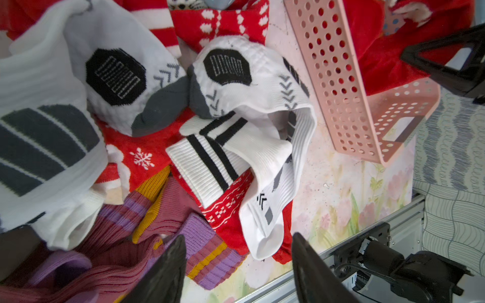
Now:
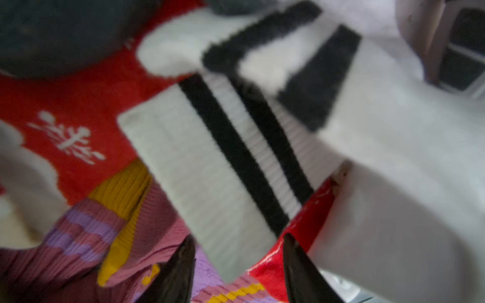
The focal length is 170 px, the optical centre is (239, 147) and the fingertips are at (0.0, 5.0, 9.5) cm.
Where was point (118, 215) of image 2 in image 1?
[149, 199]
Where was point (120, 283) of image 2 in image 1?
[144, 241]
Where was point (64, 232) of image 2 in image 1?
[117, 212]
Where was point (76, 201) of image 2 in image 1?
[132, 190]
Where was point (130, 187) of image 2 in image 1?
[157, 184]
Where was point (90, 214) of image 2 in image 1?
[134, 200]
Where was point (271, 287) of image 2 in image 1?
[229, 239]
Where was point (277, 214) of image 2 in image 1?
[223, 182]
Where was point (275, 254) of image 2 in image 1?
[229, 218]
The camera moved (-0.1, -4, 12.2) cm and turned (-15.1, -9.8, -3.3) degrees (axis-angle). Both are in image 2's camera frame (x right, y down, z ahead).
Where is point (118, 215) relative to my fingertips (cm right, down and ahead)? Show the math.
In image 1: (149, 199)
Lens distortion: small
Without the rotation = (149, 199) rotated by (15.1, 9.8, 3.3) degrees = (185, 147)
Disparity in y = 147 - 215 = -68 px
Pixels from centre = 147 - 147 = 0 px
Depth = (focal length * move down - pixels from centre * move ahead) / disparity = (170 * (-4) - 0 * 12.2) / (-68) = (-680 - 0) / (-68) = -680 / (-68) = 10.0 cm
Right of the camera: about -7.1 cm
Down from the camera: about 3.7 cm
Offset = (right, down, depth) - fingertips = (-7.1, 3.7, 10.0) - (0.0, 5.0, 9.5) = (-7.1, -1.3, 0.5) cm
Would the fingertips close on that exact spot? no
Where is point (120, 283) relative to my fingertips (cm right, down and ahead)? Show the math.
In image 1: (144, 241)
Lens distortion: small
Without the rotation = (144, 241) rotated by (15.1, 9.8, 3.3) degrees = (183, 181)
Disparity in y = 181 - 283 = -102 px
Pixels from centre = 181 - 147 = 34 px
Depth = (focal length * move down - pixels from centre * move ahead) / disparity = (170 * (-4) - 34 * 12.2) / (-102) = (-680 - 414.8) / (-102) = -1094.8 / (-102) = 10.7 cm
Right of the camera: about -7.4 cm
Down from the camera: about 8.0 cm
Offset = (right, down, depth) - fingertips = (-7.4, 8.0, 10.7) - (0.0, 5.0, 9.5) = (-7.4, 3.0, 1.2) cm
Would the fingertips close on that exact spot? no
